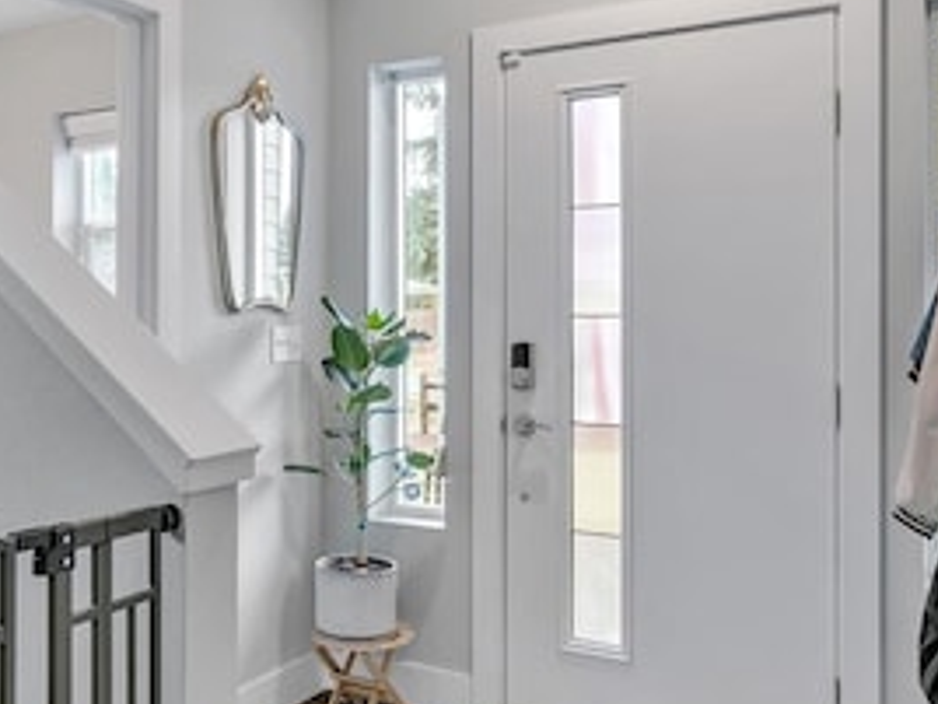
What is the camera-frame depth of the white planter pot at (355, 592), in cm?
314.8
